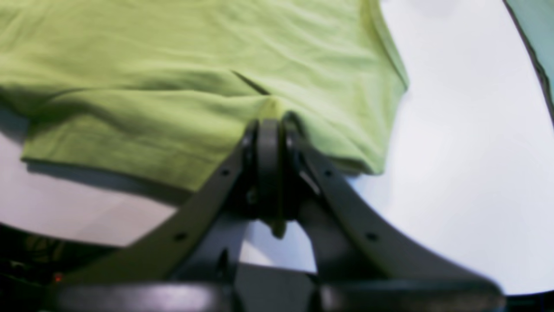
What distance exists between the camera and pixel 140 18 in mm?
160

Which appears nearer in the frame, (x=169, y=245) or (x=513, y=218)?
(x=169, y=245)

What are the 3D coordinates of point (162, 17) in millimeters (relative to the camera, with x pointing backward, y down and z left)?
(-164, -97, 80)

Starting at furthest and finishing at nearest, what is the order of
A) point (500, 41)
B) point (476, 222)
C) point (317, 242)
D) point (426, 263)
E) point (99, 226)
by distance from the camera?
point (500, 41), point (476, 222), point (99, 226), point (317, 242), point (426, 263)

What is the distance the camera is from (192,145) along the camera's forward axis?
0.427 ft

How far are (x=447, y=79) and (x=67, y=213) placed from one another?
0.297 m

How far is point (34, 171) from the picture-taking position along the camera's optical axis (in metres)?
0.123

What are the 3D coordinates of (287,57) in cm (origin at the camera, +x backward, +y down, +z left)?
(-16.3, -6.8, -0.7)

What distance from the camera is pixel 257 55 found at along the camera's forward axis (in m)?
0.160

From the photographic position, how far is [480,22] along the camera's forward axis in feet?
0.836

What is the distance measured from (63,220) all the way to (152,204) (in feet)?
0.139

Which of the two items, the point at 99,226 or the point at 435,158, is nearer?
the point at 99,226

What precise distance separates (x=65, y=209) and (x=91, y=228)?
0.054 feet

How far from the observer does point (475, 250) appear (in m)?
0.165

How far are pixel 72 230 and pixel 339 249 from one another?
13.3 centimetres

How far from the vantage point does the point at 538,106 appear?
233mm

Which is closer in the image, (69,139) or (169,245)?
(169,245)

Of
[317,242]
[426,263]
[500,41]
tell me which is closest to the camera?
[426,263]

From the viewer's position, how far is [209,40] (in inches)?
6.33

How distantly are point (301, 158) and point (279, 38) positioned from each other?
112 millimetres

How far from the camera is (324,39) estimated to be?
0.573 feet

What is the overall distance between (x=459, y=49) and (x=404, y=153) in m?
0.146

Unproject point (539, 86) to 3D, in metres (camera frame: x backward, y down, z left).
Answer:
(-0.244, -0.073, -0.276)
